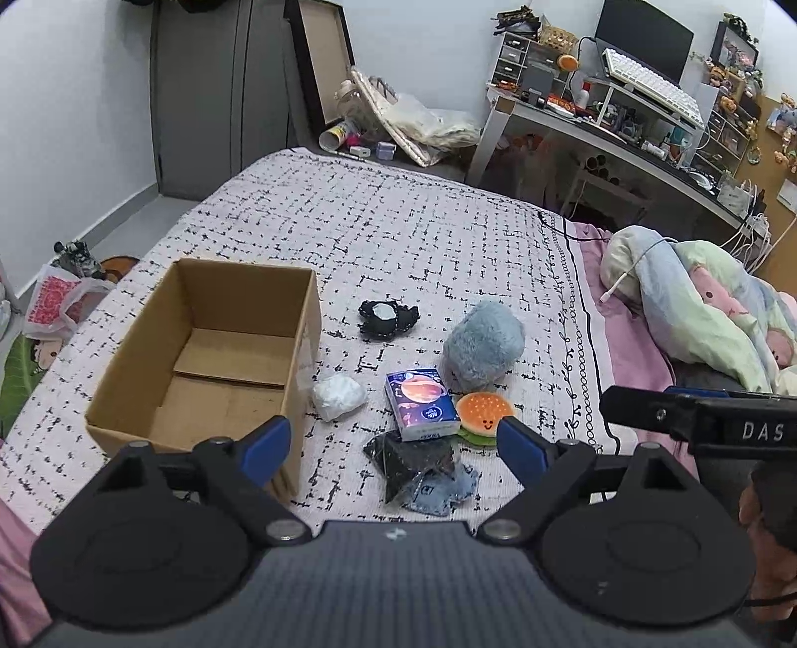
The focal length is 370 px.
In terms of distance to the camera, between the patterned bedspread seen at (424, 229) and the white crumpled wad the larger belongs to the patterned bedspread.
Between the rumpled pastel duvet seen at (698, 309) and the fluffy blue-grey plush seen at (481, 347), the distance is 0.359 m.
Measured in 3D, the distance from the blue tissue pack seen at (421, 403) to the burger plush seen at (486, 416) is 0.058 m.
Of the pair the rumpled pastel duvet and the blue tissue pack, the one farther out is the rumpled pastel duvet.
